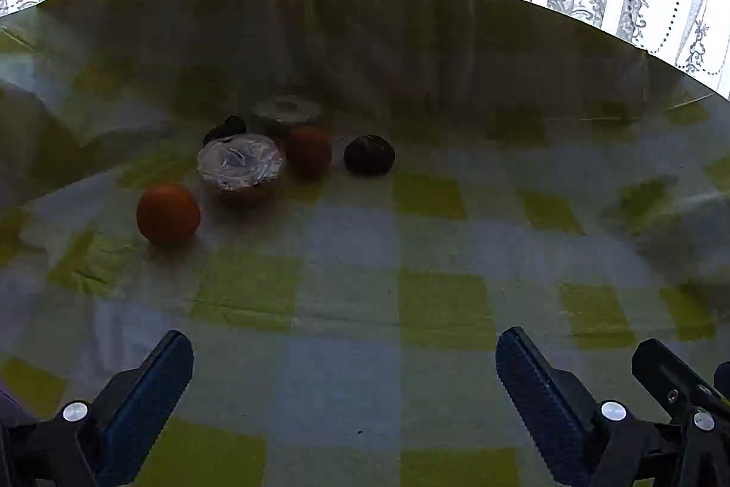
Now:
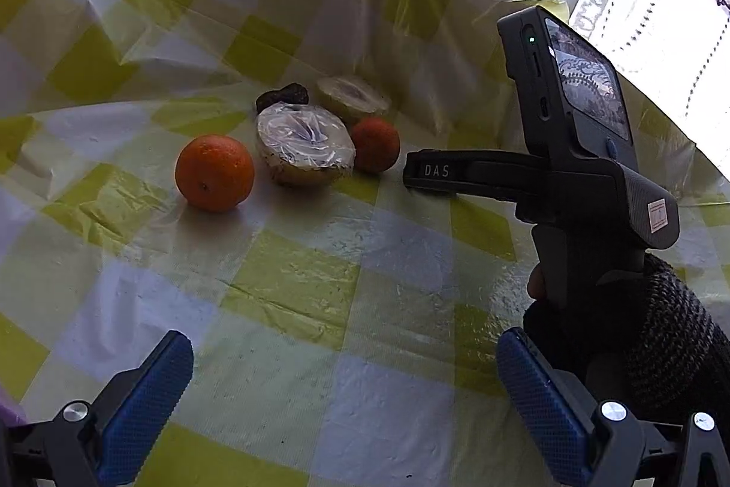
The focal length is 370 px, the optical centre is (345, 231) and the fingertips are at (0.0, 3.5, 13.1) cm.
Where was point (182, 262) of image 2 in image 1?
[155, 291]
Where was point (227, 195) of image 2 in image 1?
[178, 229]
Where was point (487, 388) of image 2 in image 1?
[436, 344]
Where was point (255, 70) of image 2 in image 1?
[199, 113]
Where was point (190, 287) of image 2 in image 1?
[163, 309]
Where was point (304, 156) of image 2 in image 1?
[237, 180]
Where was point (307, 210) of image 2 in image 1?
[255, 223]
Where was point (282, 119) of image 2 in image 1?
[216, 153]
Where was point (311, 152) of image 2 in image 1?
[243, 175]
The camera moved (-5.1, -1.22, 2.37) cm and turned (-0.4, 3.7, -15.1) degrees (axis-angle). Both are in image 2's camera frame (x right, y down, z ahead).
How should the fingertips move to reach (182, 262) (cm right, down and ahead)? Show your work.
Same point in image 1: (155, 291)
Lens distortion: too large to triangulate
Depth ≈ 16.3 cm
Right of the camera ≈ -7.7 cm
Down from the camera ≈ 1.5 cm
Offset = (right, down, depth) - fingertips = (-7.7, 1.5, 16.3) - (0.0, 3.5, 13.1) = (-7.7, -2.0, 3.2) cm
If I closed now, would that point be between the fingertips? no
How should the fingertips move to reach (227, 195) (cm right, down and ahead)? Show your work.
Same point in image 1: (178, 229)
Lens distortion: too large to triangulate
Depth ≈ 18.0 cm
Right of the camera ≈ -6.0 cm
Down from the camera ≈ -1.8 cm
Offset = (right, down, depth) - fingertips = (-6.0, -1.8, 18.0) - (0.0, 3.5, 13.1) = (-6.0, -5.3, 4.9) cm
If I closed now, would that point be between the fingertips? no
